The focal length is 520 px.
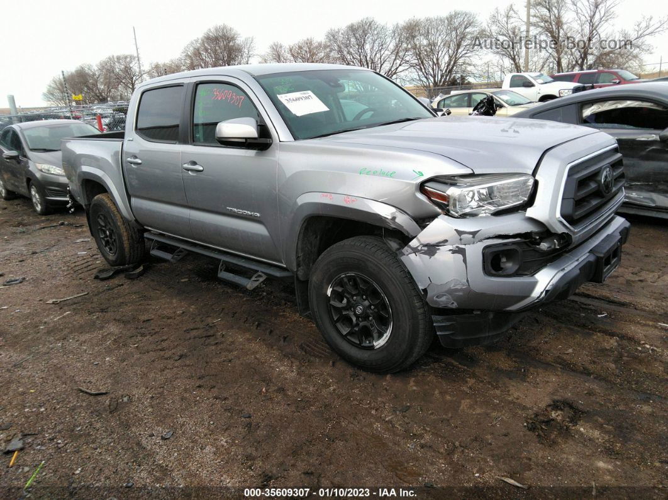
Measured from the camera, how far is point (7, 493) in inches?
97.7

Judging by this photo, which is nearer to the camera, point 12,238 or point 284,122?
point 284,122

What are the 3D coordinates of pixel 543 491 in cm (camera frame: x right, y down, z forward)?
(91, 105, 226)

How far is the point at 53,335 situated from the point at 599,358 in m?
4.10

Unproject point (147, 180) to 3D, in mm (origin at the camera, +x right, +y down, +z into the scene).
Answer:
(-1683, -625, 4676)

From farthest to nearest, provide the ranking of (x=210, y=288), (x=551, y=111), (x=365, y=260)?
(x=551, y=111)
(x=210, y=288)
(x=365, y=260)

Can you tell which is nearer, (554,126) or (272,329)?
(554,126)

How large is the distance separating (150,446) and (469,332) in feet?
5.95

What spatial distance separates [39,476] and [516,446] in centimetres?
237

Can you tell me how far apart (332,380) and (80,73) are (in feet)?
237

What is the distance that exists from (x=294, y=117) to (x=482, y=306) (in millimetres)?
1809

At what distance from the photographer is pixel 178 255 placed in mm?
4848

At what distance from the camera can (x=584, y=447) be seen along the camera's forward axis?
2.51 metres

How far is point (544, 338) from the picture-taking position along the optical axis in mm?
3574

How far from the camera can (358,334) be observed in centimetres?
325

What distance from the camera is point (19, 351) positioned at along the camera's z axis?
13.1ft

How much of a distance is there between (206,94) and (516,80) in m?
20.9

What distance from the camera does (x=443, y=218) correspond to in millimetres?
2621

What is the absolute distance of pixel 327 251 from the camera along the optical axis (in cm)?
324

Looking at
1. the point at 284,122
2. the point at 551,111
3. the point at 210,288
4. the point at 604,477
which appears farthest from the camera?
the point at 551,111

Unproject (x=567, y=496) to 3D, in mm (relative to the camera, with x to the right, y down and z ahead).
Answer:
(1002, 1057, 2221)

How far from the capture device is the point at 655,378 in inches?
119

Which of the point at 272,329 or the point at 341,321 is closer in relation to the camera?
the point at 341,321
